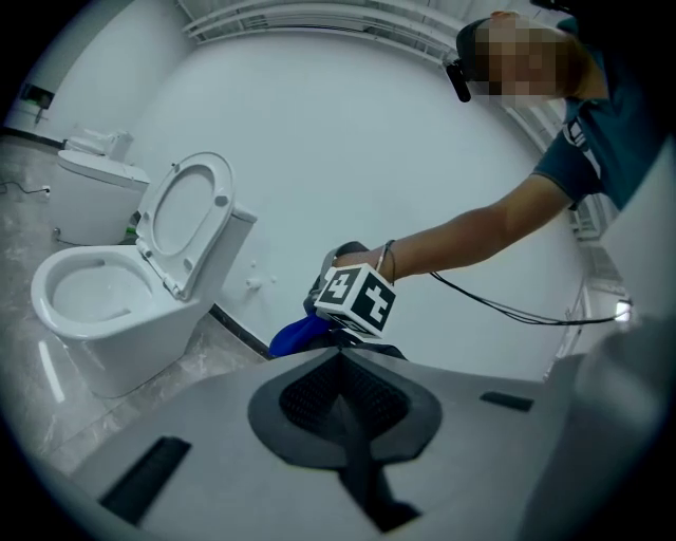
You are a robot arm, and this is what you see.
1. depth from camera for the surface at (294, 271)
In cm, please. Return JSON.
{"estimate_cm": 83.3}
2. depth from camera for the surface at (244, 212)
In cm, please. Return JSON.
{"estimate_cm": 42.5}
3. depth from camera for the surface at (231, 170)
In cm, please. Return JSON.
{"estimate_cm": 36.1}
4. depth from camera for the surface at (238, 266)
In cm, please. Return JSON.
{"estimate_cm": 84.8}
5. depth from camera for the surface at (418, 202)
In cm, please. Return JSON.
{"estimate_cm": 77.7}
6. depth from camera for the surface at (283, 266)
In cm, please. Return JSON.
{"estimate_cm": 83.5}
